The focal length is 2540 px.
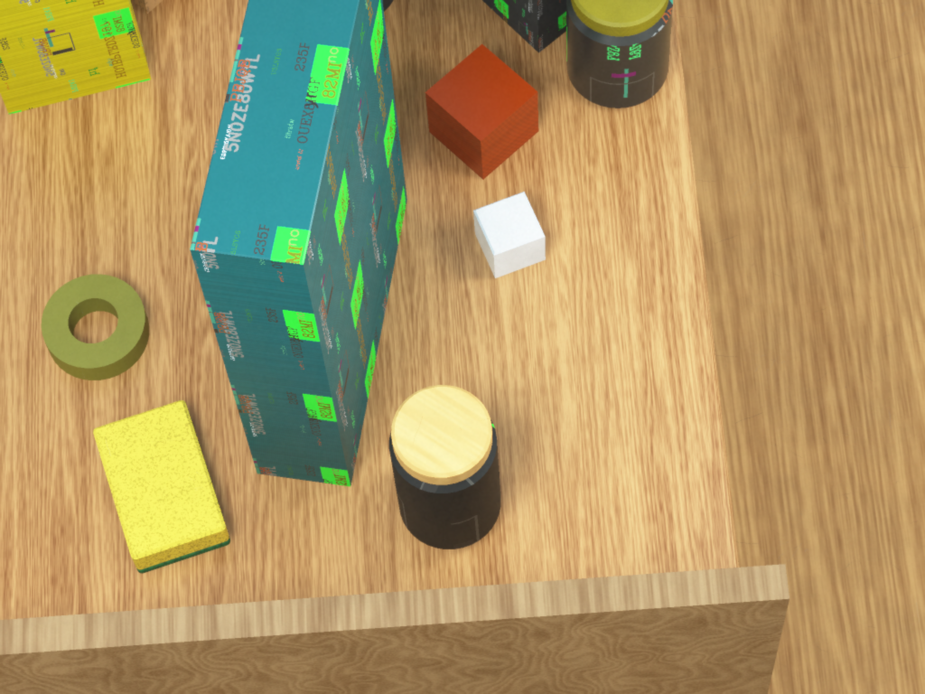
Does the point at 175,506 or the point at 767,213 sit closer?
the point at 175,506

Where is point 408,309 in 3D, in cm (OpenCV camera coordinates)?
(-3.4, -2.4, 163.0)

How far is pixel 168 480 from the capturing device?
155.6 centimetres

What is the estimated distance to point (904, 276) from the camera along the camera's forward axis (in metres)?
2.516

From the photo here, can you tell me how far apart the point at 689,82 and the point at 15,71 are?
1098 mm

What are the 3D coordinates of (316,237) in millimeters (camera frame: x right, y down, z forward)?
(-76, -57, 1331)

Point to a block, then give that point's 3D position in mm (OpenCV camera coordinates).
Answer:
(509, 235), at (30, -71, 1610)

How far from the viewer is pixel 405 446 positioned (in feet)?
4.793

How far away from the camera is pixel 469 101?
1634 millimetres

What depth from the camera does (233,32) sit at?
1.723 meters

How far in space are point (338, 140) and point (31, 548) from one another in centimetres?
37.5

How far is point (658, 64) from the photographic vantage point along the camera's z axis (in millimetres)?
1650

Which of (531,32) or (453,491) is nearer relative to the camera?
(453,491)

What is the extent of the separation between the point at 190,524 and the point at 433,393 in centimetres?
18.3

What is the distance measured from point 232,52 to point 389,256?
0.671 feet

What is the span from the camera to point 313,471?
5.136 ft

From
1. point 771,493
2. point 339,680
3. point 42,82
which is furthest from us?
point 771,493

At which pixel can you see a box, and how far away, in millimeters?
[303, 229], 1309 millimeters

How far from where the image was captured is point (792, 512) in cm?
241.6
